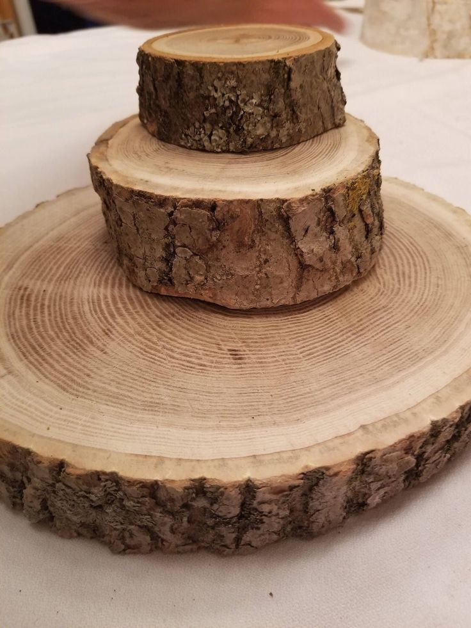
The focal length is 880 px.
How long is the large wood slice at 242,216 please in meters? Digits only.
0.170
What distance separates the large wood slice at 242,216 from the camera in meters? Digits only.
0.517
